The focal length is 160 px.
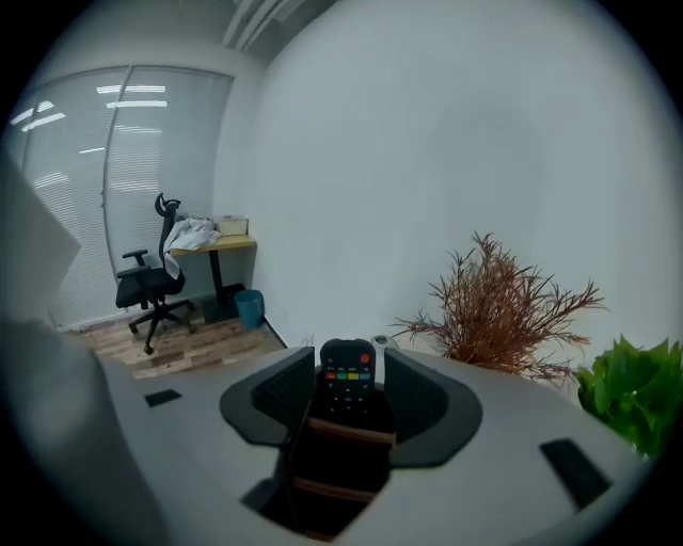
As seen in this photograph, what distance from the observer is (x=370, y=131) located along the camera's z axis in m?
0.371

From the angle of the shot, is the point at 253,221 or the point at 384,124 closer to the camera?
the point at 384,124

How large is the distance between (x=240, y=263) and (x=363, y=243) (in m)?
1.610

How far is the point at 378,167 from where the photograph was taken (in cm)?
38.0

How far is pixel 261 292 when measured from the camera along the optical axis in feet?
3.946

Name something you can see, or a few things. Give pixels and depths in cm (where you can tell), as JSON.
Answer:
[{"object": "black remote control", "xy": [348, 386], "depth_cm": 12.8}, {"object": "dark holder", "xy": [337, 459]}]

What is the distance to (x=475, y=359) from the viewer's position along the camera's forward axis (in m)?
0.184

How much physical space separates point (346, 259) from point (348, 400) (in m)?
0.411

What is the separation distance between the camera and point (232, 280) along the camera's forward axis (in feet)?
5.184

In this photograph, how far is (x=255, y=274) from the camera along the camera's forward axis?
1.250 meters

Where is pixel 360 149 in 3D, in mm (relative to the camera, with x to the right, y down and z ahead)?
(45, -356, 405)

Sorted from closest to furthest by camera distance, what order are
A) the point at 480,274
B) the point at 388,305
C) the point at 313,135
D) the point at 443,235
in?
the point at 480,274, the point at 443,235, the point at 388,305, the point at 313,135

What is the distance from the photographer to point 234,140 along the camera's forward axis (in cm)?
112.8

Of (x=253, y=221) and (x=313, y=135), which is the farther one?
(x=253, y=221)

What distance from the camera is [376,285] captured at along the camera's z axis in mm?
442

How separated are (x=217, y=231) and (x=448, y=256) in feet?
5.018

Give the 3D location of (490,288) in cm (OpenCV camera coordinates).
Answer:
(22.6, 2.6, 20.0)

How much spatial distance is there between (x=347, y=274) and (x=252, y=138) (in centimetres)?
147.4
